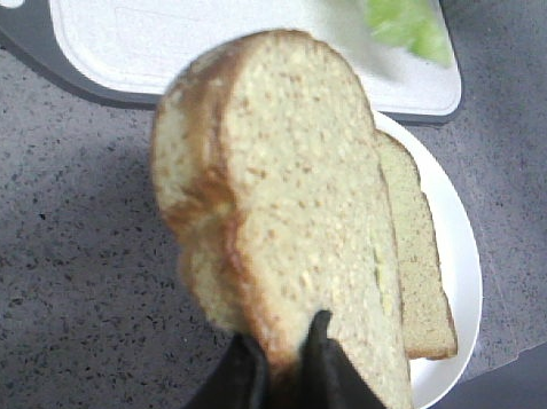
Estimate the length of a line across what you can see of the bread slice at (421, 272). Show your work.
Real size ≈ 13.0 cm
Endpoints: (404, 147), (433, 358)
Size in pixels = sqrt((433 - 404)^2 + (358 - 147)^2) = 213 px
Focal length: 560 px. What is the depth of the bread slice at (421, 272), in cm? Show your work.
Depth = focal length * real size / size in pixels = 560 * 13.0 / 213 = 34.2 cm
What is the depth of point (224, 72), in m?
0.109
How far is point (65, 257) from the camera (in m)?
0.242
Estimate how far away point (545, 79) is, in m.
0.532
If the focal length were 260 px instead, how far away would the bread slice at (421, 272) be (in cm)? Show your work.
Depth = focal length * real size / size in pixels = 260 * 13.0 / 213 = 15.9 cm
